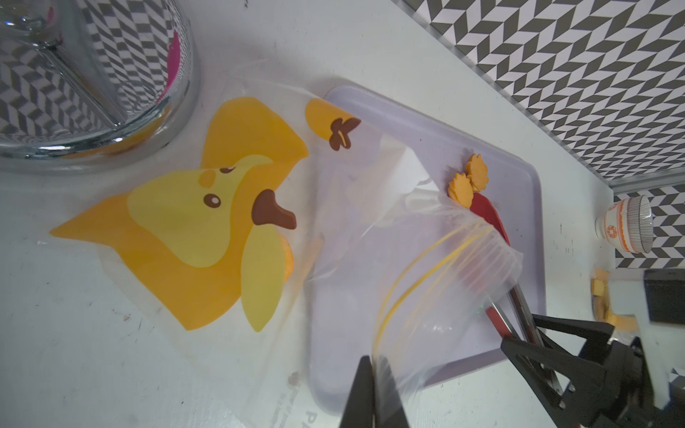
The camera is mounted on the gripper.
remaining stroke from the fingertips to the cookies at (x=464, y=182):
23.7 centimetres
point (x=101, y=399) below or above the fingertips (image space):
Below
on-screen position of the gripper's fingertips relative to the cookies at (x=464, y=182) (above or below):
Below
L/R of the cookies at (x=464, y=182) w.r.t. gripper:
Right
